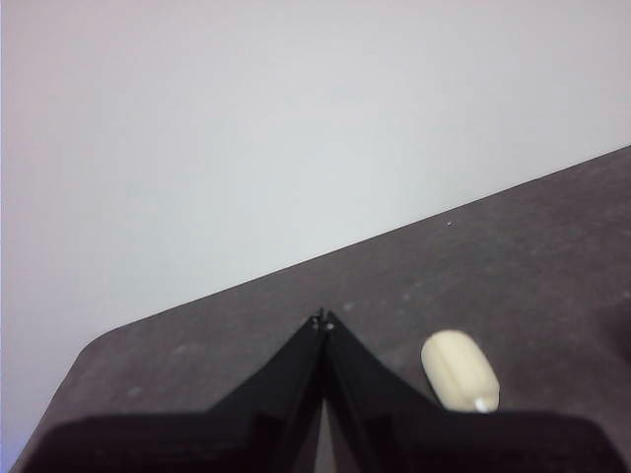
Distance of point 550,238 from the lens?
24.5 in.
What depth does the camera see point 137,427 at?
2.2 in.
Compared with point 302,236, is point 446,316 farther from the camera?
No.
